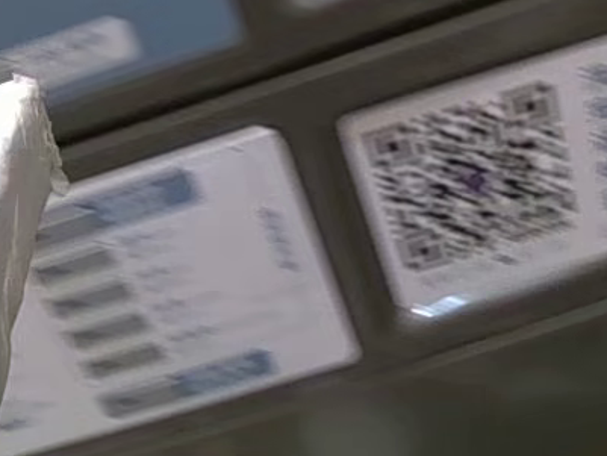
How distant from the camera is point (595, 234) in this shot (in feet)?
1.244

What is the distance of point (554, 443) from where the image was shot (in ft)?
1.466

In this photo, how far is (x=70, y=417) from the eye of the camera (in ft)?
1.392

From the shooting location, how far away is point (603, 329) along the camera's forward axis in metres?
0.406

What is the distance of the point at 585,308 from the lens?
1.308 feet

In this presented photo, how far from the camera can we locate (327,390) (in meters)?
0.420

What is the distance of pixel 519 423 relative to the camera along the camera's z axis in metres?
0.438

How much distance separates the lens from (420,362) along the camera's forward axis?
1.353 ft
